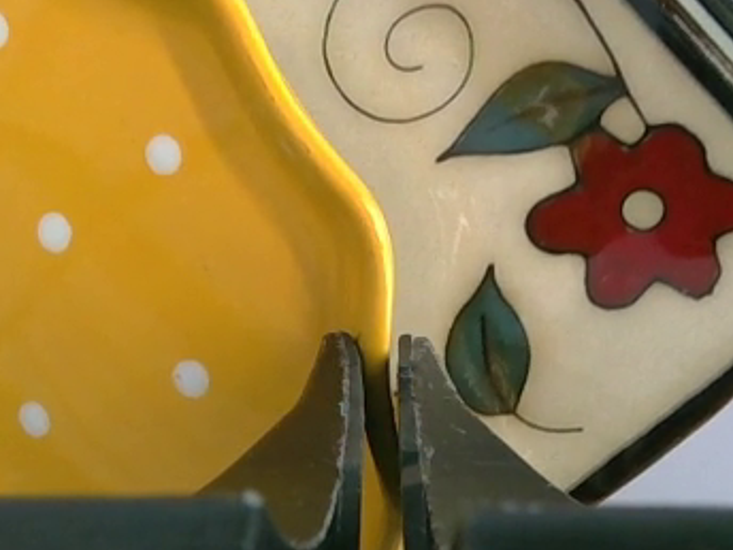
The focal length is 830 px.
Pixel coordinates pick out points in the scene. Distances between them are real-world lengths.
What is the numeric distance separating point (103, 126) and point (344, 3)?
0.059 m

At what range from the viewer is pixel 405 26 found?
17.9 cm

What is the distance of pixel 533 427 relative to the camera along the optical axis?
18.1 cm

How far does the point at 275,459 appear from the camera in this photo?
9.0cm

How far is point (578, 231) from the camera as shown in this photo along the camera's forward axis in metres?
0.175

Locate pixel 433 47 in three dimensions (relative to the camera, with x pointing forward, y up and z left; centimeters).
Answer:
(17.8, 4.9, -1.5)

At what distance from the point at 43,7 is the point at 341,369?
3.99 inches

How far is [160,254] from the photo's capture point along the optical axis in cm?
16.6

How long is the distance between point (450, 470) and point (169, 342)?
9.5cm

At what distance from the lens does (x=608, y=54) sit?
6.50 inches

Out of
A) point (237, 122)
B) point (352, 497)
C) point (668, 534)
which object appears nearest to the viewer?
point (668, 534)

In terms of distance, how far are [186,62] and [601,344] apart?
10.2 centimetres

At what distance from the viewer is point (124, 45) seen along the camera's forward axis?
16.3 centimetres

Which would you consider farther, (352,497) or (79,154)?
(79,154)

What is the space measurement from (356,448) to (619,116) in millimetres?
103

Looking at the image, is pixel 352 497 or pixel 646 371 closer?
pixel 352 497

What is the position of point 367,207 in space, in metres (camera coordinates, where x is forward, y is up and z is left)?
(0.147, 0.012, 0.000)

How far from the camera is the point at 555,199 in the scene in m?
0.176

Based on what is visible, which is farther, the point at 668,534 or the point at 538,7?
the point at 538,7

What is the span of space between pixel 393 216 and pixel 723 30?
0.089m

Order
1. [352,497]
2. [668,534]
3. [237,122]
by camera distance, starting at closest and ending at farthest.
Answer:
1. [668,534]
2. [352,497]
3. [237,122]

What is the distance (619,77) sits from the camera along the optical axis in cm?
16.4

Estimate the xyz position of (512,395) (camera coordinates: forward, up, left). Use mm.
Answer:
(182, -26, -32)
